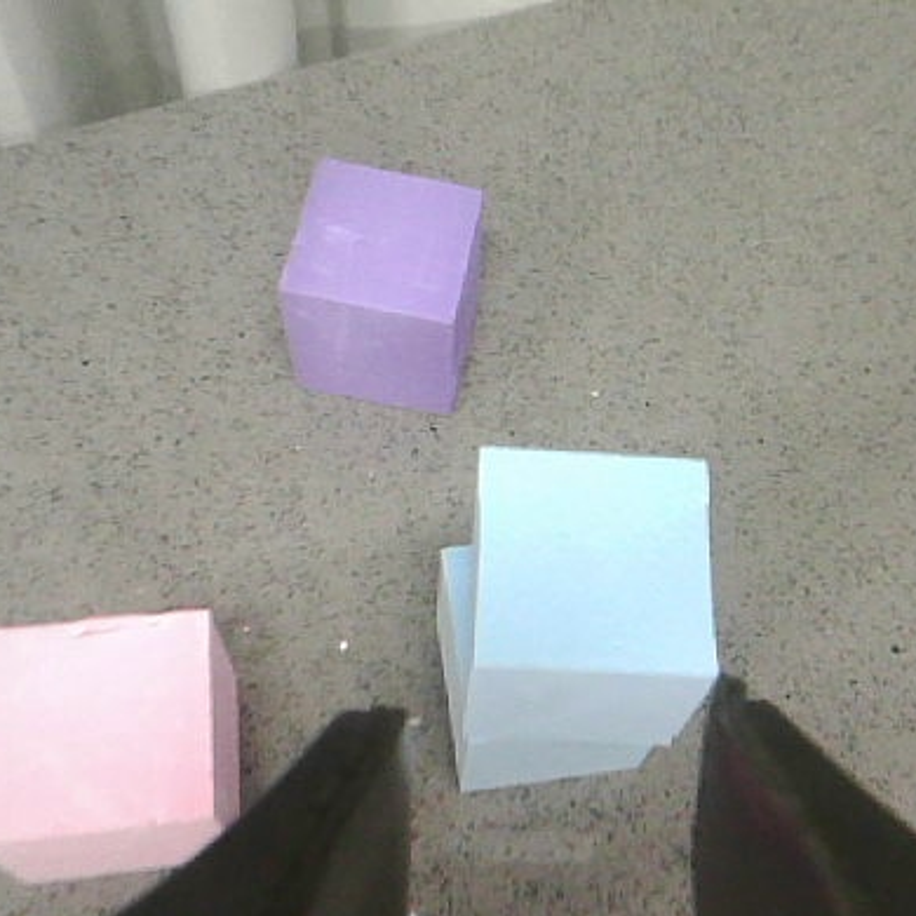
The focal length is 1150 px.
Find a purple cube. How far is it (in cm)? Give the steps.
Pixel: (381, 280)
Edge pixels: (357, 399), (402, 175)
Size in the image = √((402 − 357)² + (399 − 175)²) = 228 px
Real size ≈ 8.2 cm
Distance from the camera = focal length × real size ÷ size in the image = 1150 × 8.2 ÷ 228 = 41.4 cm
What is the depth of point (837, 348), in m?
0.470
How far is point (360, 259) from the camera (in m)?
0.389
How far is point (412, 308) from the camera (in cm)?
38.2
